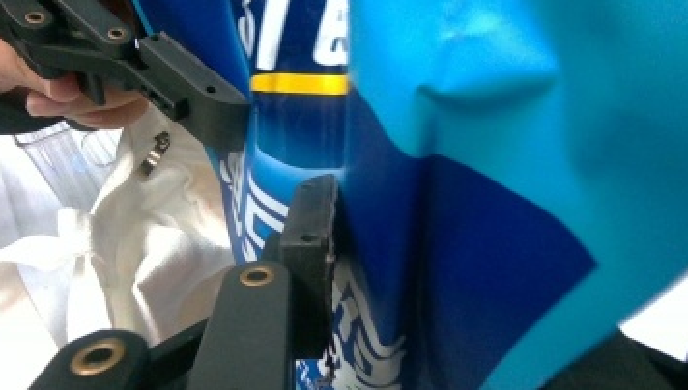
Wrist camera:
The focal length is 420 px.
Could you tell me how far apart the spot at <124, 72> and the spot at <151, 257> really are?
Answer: ~9.4 cm
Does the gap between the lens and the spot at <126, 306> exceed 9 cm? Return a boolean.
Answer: true
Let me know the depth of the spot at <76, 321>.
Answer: ~18.3 cm
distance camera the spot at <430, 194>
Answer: ~6.3 cm
